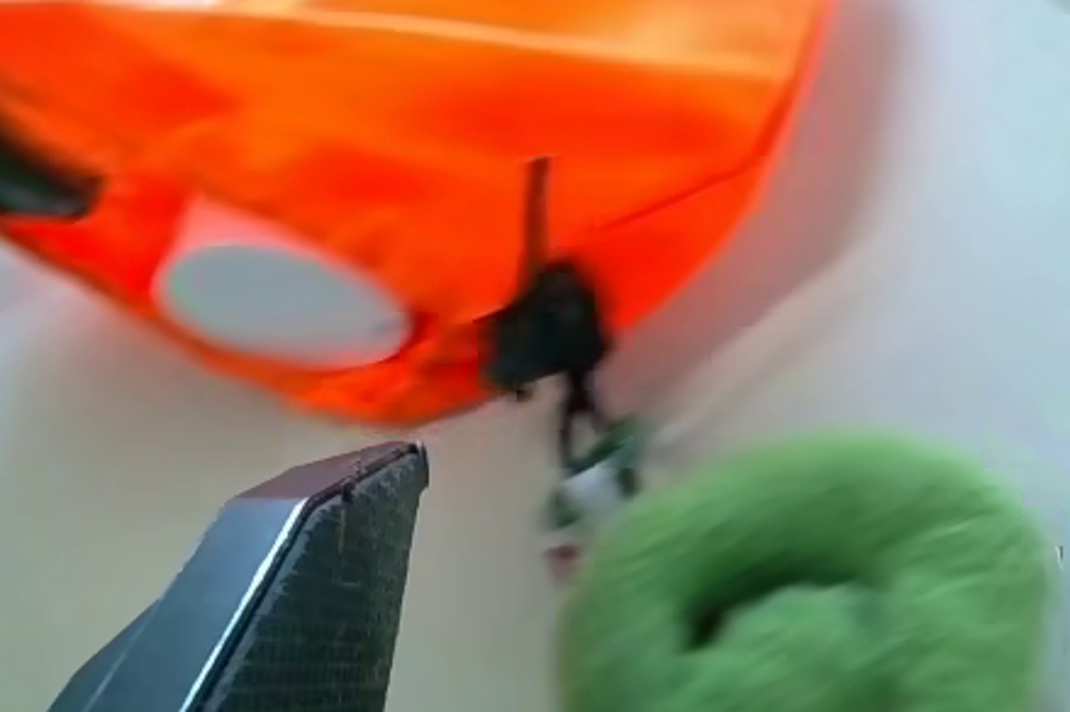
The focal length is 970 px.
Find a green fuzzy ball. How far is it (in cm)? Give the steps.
Location: (795, 605)
Endpoints: (560, 677), (1047, 585)
Span in the image = √((1047 - 560)² + (677 - 585)²) = 496 px
True span ≈ 6.7 cm
Depth = focal length · true span / span in the image = 970 · 6.7 / 496 = 13.1 cm
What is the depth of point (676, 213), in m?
0.17
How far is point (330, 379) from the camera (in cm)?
17.8
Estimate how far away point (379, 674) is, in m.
0.09
